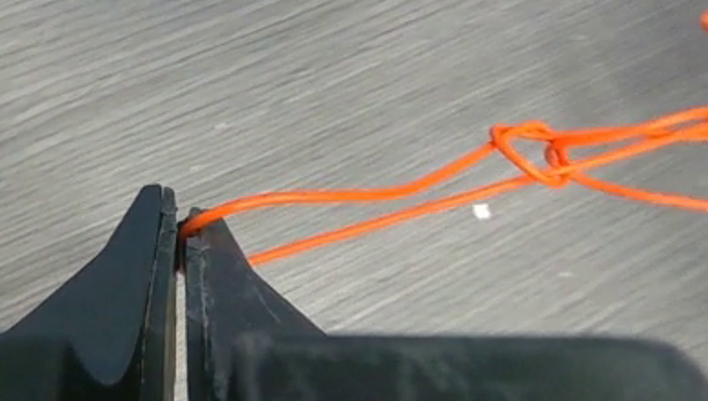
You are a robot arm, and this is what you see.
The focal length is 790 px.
- the depth at the point at (305,91)?
- About 26.7 centimetres.
- Please estimate how far the point at (149,354) lies from the point at (525,111).
- About 24.3 centimetres.
- please estimate depth for the point at (525,111)
- About 30.0 centimetres.
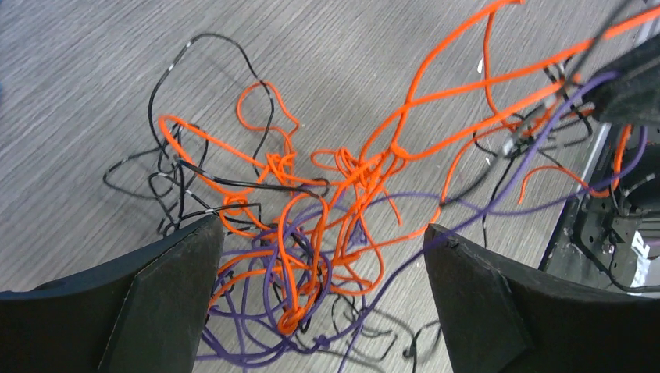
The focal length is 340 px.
- the depth at the point at (481,294)?
- About 9.2 centimetres.
- Please estimate how far the point at (256,297) lies from the point at (481,294).
- About 13.8 centimetres.
- please estimate depth for the point at (333,76)
- About 23.3 centimetres.
